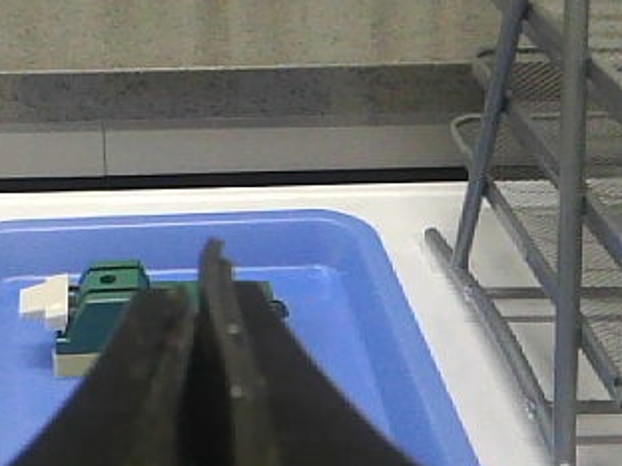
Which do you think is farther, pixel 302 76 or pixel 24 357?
pixel 302 76

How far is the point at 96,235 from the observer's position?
23.76 inches

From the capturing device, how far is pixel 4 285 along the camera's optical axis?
59.0 cm

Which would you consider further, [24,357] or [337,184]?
[337,184]

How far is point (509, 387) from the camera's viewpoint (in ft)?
1.782

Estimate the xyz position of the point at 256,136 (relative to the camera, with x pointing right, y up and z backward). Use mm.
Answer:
(-40, 71, -717)

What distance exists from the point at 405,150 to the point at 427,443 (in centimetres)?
31.4

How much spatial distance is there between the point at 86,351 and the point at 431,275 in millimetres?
229

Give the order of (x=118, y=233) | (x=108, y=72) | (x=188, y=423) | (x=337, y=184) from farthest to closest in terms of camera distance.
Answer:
(x=337, y=184), (x=108, y=72), (x=118, y=233), (x=188, y=423)

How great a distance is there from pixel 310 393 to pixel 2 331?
1.630 feet

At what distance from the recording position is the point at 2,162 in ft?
2.297

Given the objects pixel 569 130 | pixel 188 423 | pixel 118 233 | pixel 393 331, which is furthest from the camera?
pixel 118 233

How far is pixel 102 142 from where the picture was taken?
0.703 m

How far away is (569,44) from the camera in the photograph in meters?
0.419

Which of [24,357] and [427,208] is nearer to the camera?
[24,357]

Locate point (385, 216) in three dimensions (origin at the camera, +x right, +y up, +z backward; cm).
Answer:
(5.2, 1.2, -69.6)

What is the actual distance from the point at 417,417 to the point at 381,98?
0.293 m

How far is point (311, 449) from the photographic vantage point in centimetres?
8.0

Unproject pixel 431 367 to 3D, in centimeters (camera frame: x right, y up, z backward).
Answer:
(5.8, -6.5, -50.2)

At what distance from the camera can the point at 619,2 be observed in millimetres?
612

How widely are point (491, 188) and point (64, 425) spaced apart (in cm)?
50.9

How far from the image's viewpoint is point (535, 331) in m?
0.580

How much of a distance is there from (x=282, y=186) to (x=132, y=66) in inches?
5.68
